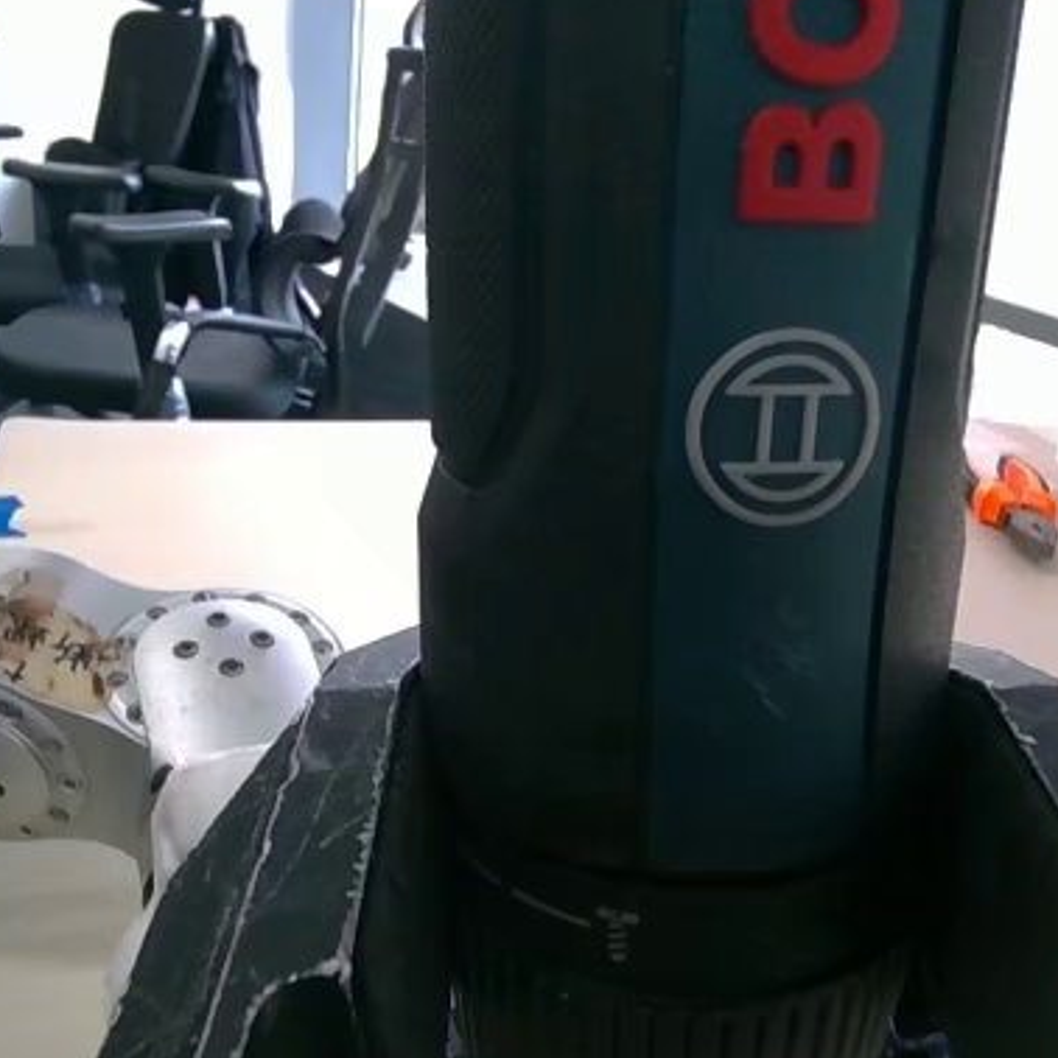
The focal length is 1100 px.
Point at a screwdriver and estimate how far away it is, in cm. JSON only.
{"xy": [703, 435], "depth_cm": 6.2}
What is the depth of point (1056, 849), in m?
0.06
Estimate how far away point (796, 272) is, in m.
0.06
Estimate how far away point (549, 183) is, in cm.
6.0
